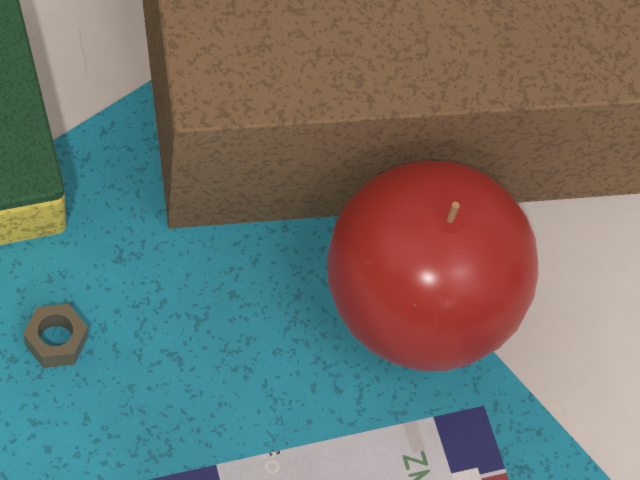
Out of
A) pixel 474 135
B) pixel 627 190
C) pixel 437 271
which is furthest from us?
pixel 627 190

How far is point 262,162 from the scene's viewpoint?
0.559 m

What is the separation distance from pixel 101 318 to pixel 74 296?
1.3 cm

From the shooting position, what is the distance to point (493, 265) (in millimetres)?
530

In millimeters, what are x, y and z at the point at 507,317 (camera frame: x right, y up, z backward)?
(63, -26, -539)

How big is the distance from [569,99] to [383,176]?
0.071 meters

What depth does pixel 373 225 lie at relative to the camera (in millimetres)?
535

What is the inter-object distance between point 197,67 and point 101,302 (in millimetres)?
95

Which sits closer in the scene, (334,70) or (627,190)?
(334,70)

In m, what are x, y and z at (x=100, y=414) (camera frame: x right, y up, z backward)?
(-0.077, -0.061, -0.558)

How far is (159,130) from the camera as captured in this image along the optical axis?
60.0 centimetres

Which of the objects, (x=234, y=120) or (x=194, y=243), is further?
(x=194, y=243)

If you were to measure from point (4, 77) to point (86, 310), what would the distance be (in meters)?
0.090

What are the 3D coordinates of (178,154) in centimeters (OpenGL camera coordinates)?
(-4.8, 2.9, -54.6)

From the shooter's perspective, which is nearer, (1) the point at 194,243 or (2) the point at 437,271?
(2) the point at 437,271

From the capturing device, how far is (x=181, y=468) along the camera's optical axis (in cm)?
55.2

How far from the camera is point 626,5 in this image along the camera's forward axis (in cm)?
57.8

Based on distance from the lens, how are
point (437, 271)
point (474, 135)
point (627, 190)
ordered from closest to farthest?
point (437, 271), point (474, 135), point (627, 190)

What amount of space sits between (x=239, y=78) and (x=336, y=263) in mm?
71

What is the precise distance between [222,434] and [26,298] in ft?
0.285

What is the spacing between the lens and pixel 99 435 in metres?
0.554

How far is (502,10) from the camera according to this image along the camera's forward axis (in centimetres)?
57.1

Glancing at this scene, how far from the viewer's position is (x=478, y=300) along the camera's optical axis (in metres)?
0.529
